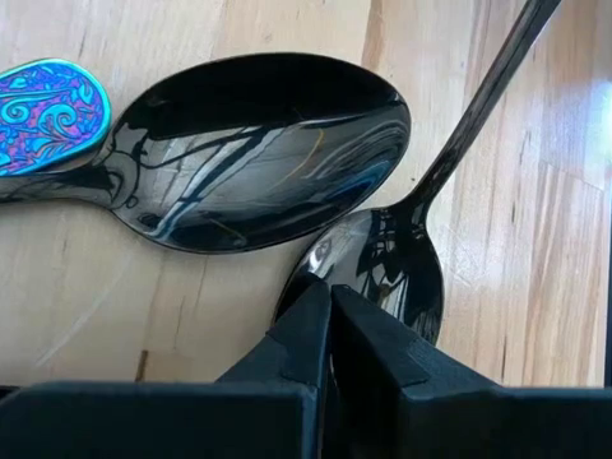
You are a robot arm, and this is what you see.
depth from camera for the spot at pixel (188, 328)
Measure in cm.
It's about 10.2 centimetres away.
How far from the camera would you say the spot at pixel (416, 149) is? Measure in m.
0.148 metres, roughly.
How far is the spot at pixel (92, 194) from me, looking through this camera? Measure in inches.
Roughly 3.3 inches from the viewpoint.
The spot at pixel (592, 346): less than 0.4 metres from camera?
yes
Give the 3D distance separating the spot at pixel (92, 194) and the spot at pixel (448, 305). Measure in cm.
Estimated: 12.4 centimetres.
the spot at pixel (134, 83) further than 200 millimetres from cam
no
